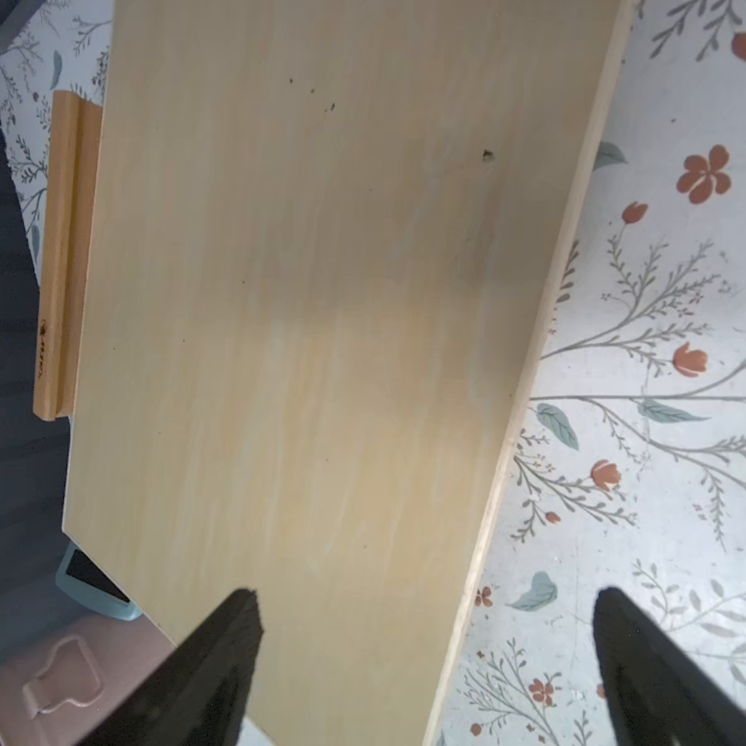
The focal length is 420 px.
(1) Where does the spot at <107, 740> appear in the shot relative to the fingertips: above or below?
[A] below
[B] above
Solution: [A] below
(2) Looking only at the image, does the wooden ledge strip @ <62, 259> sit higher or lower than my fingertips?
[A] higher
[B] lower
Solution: [A] higher
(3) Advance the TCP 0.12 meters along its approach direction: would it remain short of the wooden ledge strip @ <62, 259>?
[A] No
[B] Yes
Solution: [B] Yes
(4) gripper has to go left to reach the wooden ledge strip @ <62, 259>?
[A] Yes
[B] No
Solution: [A] Yes
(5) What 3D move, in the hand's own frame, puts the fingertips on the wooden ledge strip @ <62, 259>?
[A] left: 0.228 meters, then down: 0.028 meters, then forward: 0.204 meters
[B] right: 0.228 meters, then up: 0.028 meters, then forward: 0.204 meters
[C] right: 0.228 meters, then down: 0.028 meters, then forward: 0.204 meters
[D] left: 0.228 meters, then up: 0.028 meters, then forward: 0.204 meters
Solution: [D] left: 0.228 meters, then up: 0.028 meters, then forward: 0.204 meters
